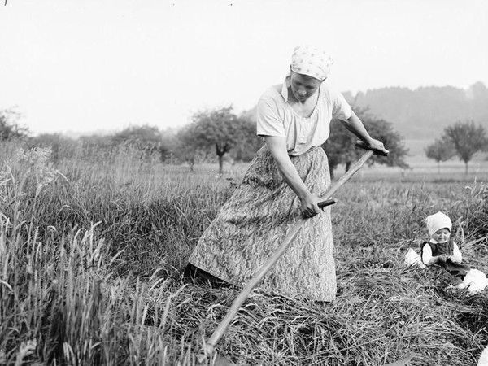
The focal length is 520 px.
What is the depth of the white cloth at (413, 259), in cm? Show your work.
Endpoints: (404, 264), (423, 264)
Physical span ≈ 16.1 cm
Span in the image = 423 - 404 = 19 px
Depth = focal length * physical span / span in the image = 520 * 16.1 / 19 = 440.6 cm
